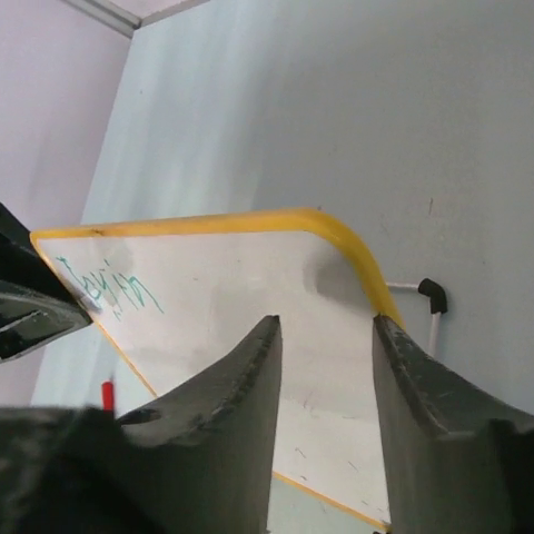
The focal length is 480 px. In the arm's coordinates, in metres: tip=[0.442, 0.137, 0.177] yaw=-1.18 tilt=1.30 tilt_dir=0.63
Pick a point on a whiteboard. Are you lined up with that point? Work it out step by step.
Whiteboard: at (177, 280)
Where the gripper would land, going straight down: (351, 329)
Gap right in the picture ~ -0.095 m
Gap up in the picture ~ 0.034 m
Picture right, in the arm's axes = (cos(yaw), sin(yaw)) = (cos(-1.18), sin(-1.18)) = (0.381, -0.925)
Picture up, in the arm's axes = (-sin(yaw), cos(yaw)) = (0.925, 0.381)
Move = gap right * picture right + gap up * picture up = -0.095 * (0.381, -0.925) + 0.034 * (0.925, 0.381) = (-0.005, 0.101) m
Target = tip + move = (0.442, 0.137) + (-0.005, 0.101) = (0.437, 0.238) m
Length of the move = sqrt((-0.005)**2 + 0.101**2) = 0.101 m
Lined up (within 0.02 m)? 0.101 >= 0.02, so no
